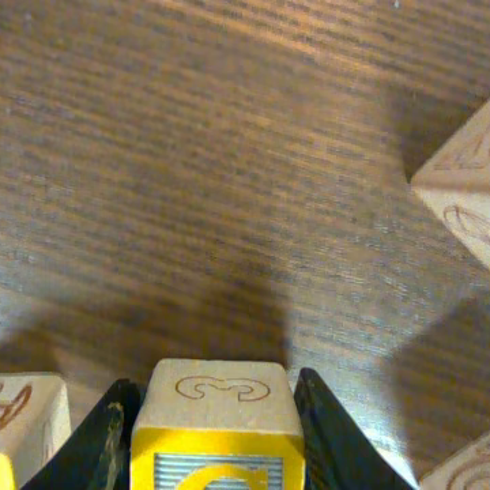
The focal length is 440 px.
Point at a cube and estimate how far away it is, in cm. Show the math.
Location: (219, 428)
Edges: (135, 424), (300, 424)
Apparent size = 300 - 135 = 165 px
True size ≈ 2.9 cm
Distance from the camera = focal length · true size / apparent size = 440 · 2.9 / 165 = 7.7 cm
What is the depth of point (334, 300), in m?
0.102
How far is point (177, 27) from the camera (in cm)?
9.3
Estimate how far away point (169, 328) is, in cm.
10.4
